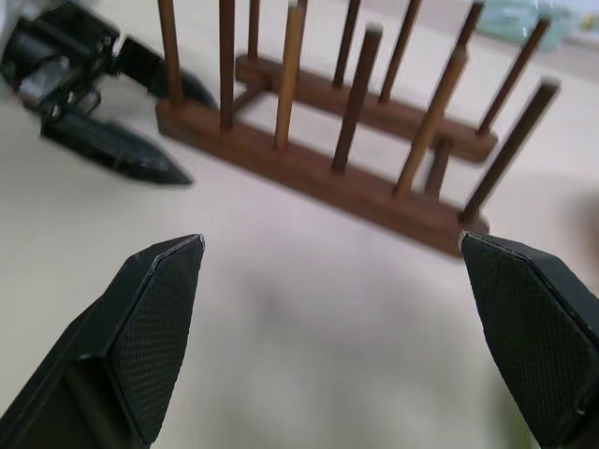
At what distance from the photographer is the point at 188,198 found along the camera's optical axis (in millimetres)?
209

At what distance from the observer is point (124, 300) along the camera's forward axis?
0.07 metres

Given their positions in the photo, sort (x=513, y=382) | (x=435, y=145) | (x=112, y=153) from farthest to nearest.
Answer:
(x=435, y=145) > (x=112, y=153) > (x=513, y=382)

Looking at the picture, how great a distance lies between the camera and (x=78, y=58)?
19.2cm

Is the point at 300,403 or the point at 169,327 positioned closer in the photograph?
the point at 169,327

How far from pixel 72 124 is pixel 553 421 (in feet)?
0.75

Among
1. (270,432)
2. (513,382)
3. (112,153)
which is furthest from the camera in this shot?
(112,153)

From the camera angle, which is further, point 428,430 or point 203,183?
point 203,183

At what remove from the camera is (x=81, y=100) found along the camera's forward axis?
0.21 metres

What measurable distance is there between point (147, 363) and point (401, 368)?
11.4cm

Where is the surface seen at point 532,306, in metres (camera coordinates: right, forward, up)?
(0.046, 0.071, -0.016)

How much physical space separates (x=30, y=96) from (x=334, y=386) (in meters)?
0.20

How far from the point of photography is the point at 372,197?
0.670ft

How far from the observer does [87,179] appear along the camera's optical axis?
20.6cm

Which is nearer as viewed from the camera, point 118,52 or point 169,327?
point 169,327

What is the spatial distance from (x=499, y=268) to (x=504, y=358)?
0.065ft

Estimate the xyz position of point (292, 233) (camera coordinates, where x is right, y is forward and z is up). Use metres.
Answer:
(-0.001, 0.200, -0.005)

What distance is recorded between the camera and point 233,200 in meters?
0.21

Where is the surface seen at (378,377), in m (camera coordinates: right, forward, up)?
(0.034, 0.148, -0.062)

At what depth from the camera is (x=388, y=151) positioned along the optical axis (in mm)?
268

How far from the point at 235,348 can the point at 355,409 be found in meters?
0.05

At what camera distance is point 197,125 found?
0.23m

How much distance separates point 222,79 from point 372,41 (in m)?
0.09
